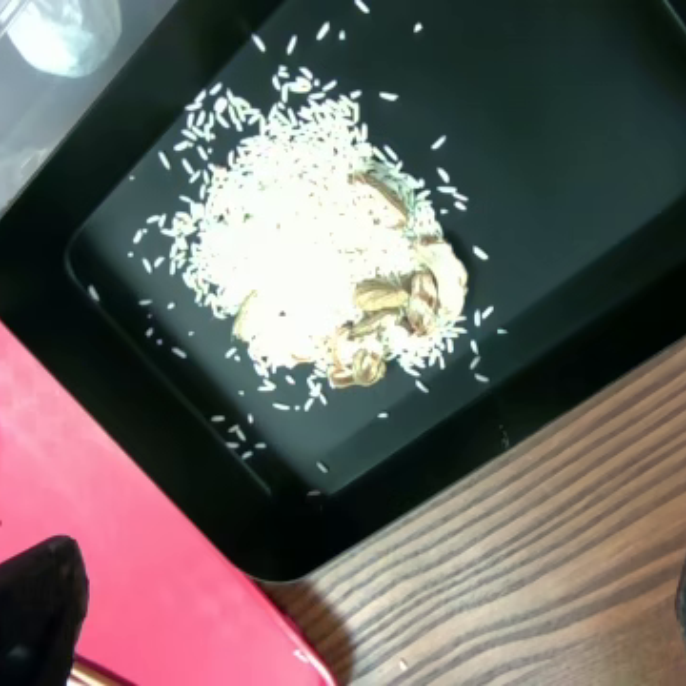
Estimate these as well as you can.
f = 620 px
The fingertips would draw even with the scraps at pixel (321, 258) after a forward move of 16.6 cm.
In the left-right direction, the scraps at pixel (321, 258) are displaced from the claw by 2.5 cm to the left.
Looking through the camera, the red tray at pixel (63, 515) is about 32.4 cm away.
